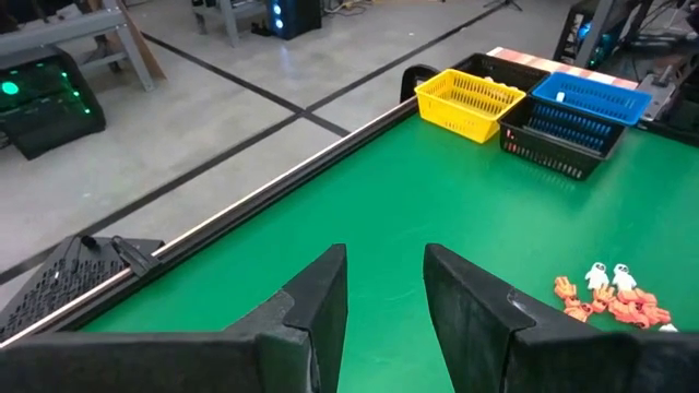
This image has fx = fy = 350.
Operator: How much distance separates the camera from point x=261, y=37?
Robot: Roughly 3942 millimetres.
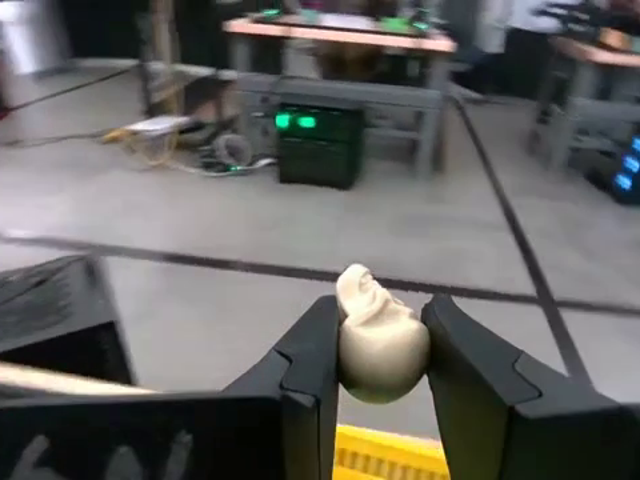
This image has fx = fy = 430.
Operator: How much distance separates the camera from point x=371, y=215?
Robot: Roughly 2674 millimetres.
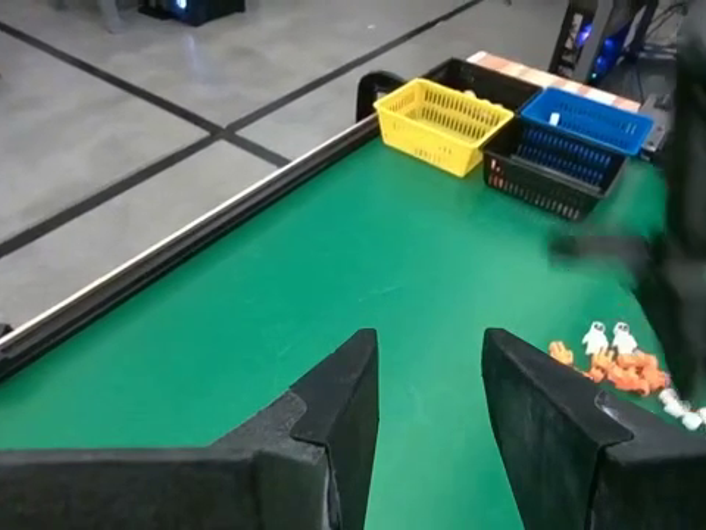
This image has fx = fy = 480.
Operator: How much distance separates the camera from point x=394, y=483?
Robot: Roughly 346 millimetres.
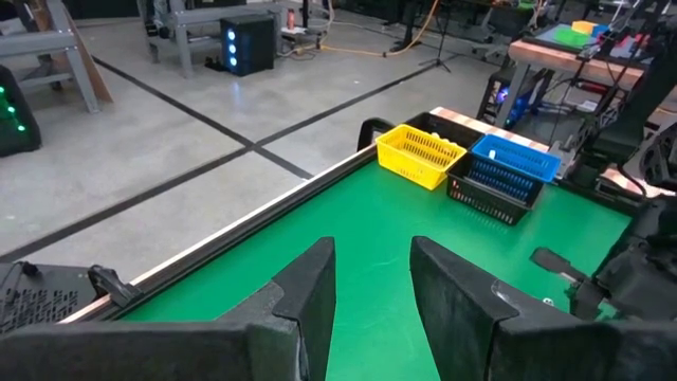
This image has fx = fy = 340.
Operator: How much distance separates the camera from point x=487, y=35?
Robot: Roughly 5174 millimetres.
